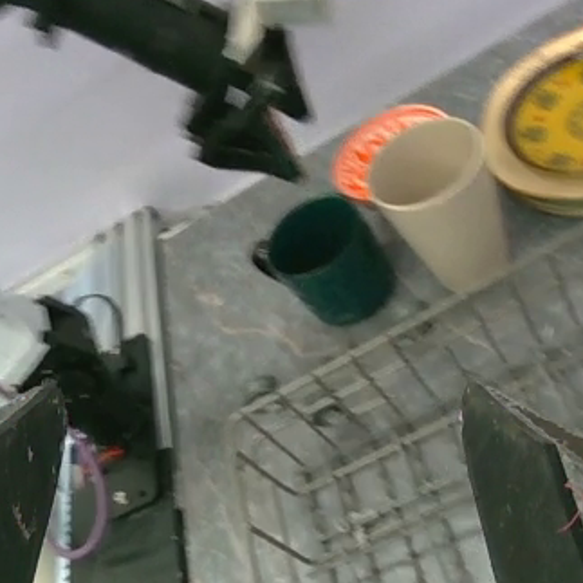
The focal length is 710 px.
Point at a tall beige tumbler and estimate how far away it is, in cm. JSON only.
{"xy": [457, 206], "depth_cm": 48.5}
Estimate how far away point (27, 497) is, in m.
0.127
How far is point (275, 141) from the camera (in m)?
0.496
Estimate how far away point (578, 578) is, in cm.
9.5
